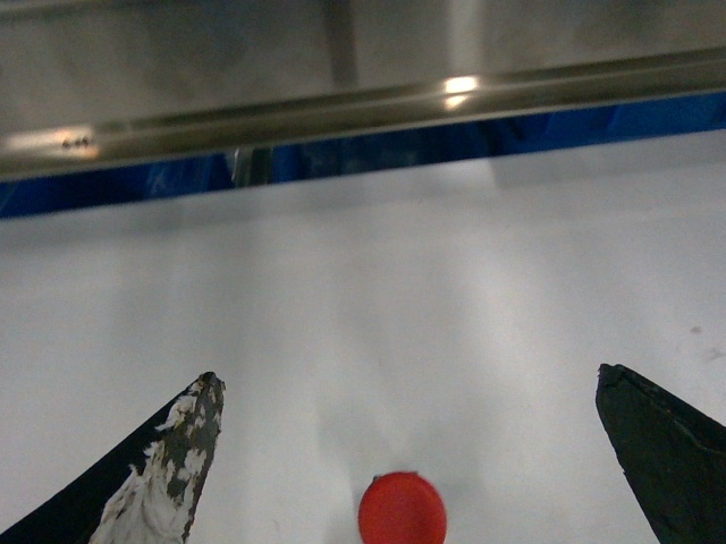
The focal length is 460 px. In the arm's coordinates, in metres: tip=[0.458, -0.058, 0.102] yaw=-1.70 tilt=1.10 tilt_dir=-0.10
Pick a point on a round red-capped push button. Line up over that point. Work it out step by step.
Round red-capped push button: pixel (401, 511)
Going straight down, the gripper lands at: (412, 475)
Offset right in the picture ≈ -0.006 m
Offset up in the picture ≈ -0.014 m
Picture right, in the arm's axes = (cos(yaw), sin(yaw)) = (cos(-1.70), sin(-1.70)) = (-0.129, -0.992)
Picture up, in the arm's axes = (-sin(yaw), cos(yaw)) = (0.992, -0.129)
Move = offset right × picture right + offset up × picture up = -0.006 × (-0.129, -0.992) + (-0.014) × (0.992, -0.129) = (-0.013, 0.008) m
Goal = tip + move = (0.458, -0.058) + (-0.013, 0.008) = (0.445, -0.050) m
Length of the move = √((-0.013)² + 0.008²) = 0.015 m
Lined up before the move (within 0.02 m)? 0.015 < 0.02, so yes
